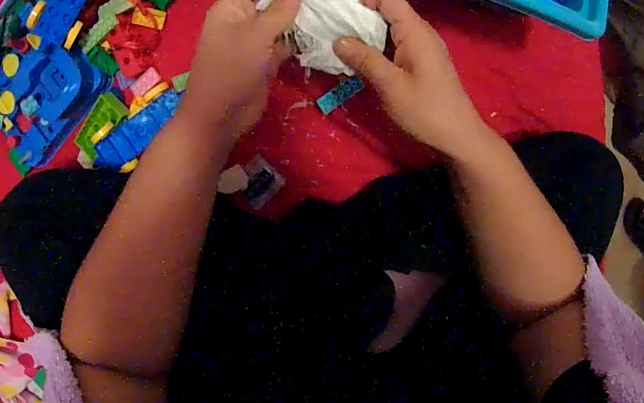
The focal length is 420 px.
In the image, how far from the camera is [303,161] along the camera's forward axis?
0.43m

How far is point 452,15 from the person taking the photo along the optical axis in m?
0.41

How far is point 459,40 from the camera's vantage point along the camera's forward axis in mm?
414

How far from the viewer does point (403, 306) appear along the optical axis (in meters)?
0.41

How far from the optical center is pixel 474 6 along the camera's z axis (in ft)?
1.34

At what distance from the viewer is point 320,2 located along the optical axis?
0.782ft

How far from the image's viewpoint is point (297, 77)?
1.303ft

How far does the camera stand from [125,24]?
1.147 ft

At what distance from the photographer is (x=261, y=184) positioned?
43.0 centimetres
